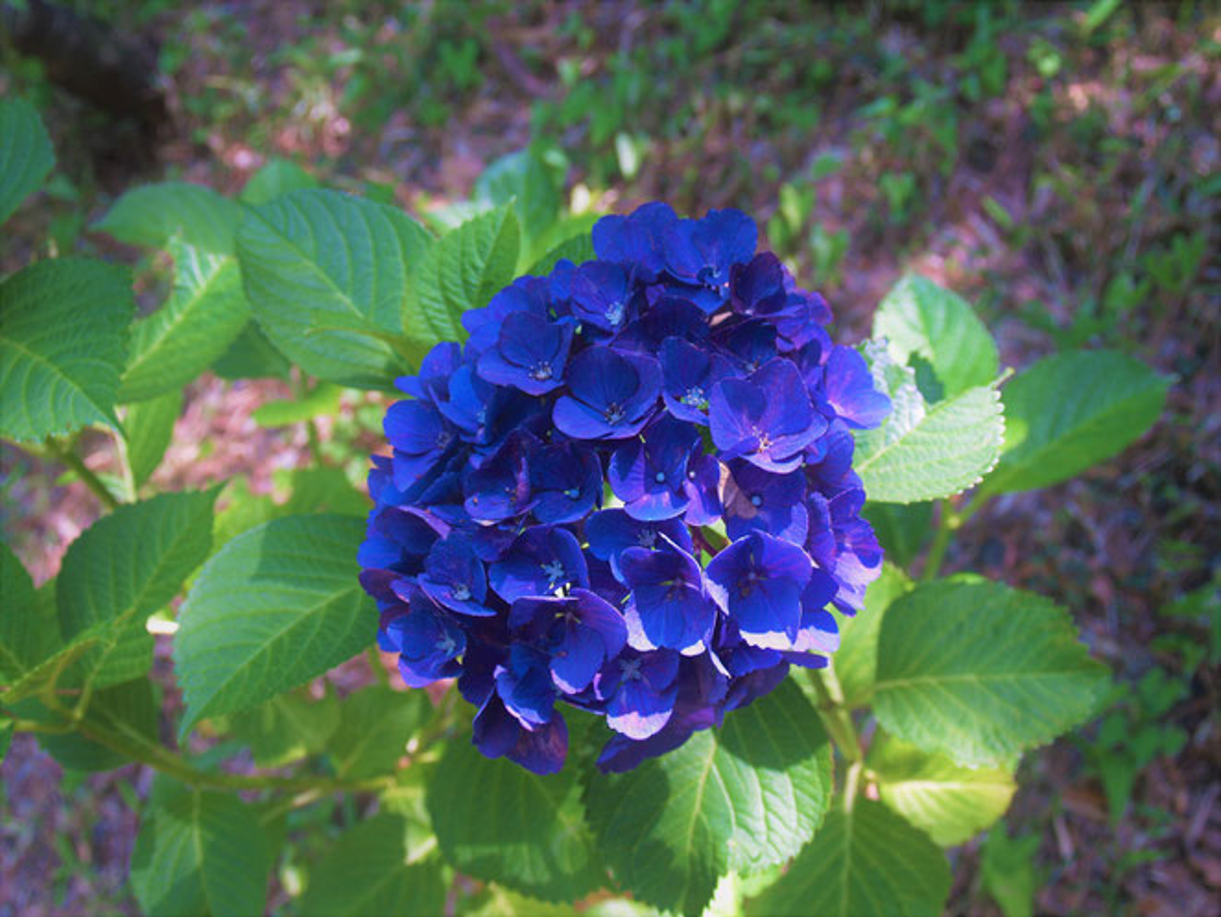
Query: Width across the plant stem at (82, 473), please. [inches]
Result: 0.2 inches
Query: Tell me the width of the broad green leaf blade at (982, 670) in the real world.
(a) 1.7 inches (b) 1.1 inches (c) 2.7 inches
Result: c
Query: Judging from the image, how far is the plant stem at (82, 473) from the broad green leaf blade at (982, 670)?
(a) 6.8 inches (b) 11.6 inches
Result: b
